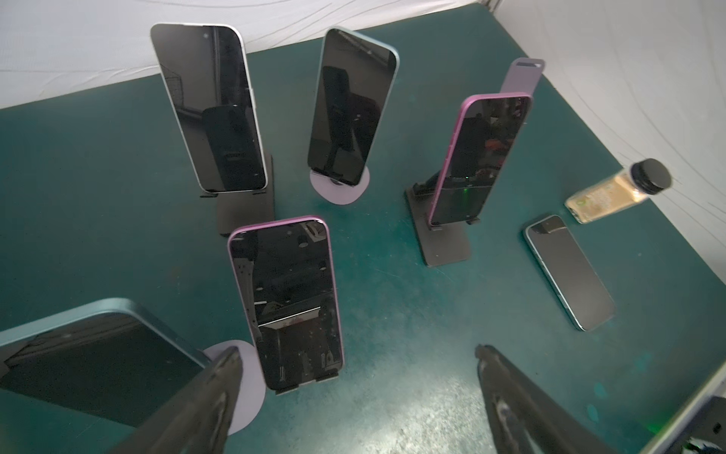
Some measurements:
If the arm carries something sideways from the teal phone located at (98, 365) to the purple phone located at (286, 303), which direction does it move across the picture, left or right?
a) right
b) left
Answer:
a
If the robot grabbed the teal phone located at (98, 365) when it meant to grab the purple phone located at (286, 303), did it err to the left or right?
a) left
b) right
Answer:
a
